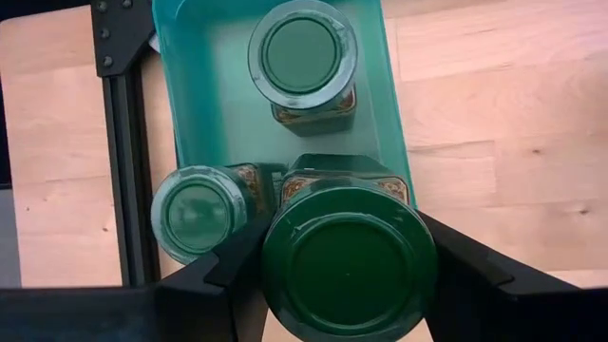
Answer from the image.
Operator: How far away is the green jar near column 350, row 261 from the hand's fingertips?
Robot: about 0.034 m
